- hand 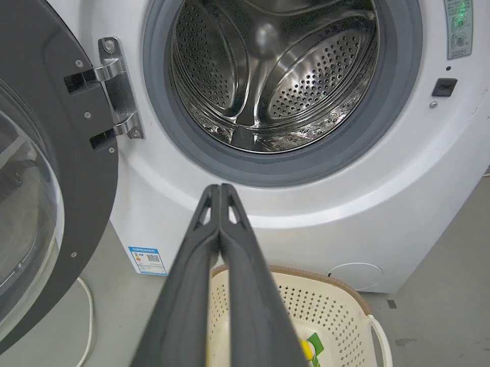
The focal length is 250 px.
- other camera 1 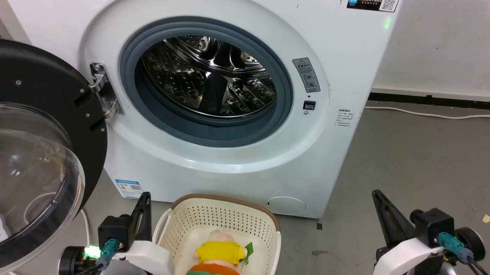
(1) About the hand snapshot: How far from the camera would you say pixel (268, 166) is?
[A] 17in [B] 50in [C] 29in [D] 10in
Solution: [A]
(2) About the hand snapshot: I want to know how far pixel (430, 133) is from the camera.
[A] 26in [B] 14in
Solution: [B]
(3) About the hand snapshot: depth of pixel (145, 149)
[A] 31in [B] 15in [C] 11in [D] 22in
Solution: [B]
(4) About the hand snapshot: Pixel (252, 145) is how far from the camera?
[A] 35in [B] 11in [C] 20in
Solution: [C]
